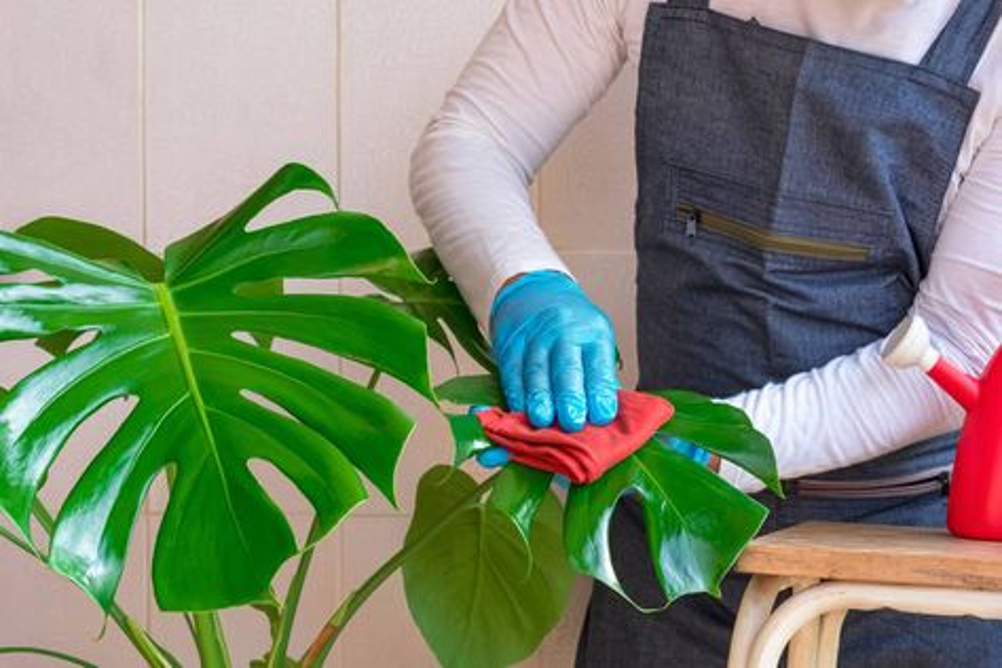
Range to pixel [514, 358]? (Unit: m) Roughly 2.73 m.
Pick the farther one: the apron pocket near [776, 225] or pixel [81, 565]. The apron pocket near [776, 225].
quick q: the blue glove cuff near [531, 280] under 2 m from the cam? No.
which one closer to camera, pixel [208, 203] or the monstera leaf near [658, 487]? The monstera leaf near [658, 487].
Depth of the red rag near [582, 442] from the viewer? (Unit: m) Roughly 2.55 m.
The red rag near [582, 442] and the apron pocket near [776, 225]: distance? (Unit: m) Roughly 0.49 m.
